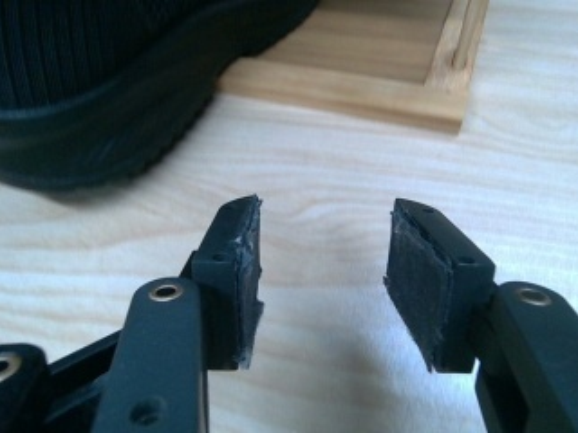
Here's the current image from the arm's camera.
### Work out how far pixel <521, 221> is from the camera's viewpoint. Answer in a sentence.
Pixel <521, 221> sits 0.152 meters from the camera.

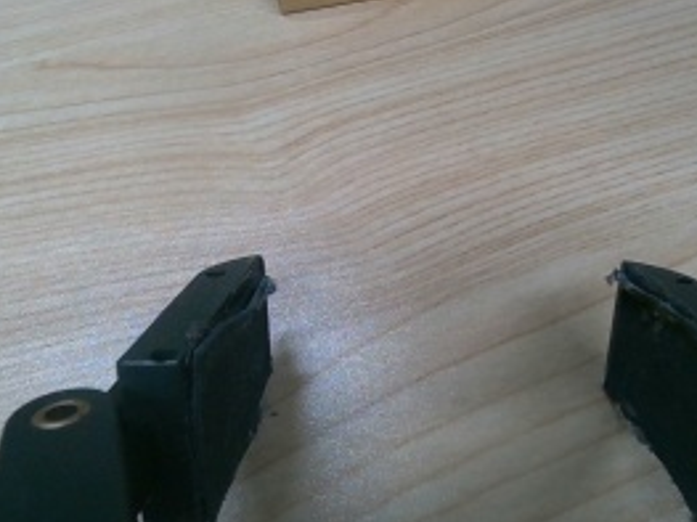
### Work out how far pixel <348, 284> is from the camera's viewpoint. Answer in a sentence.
Pixel <348, 284> sits 0.117 meters from the camera.

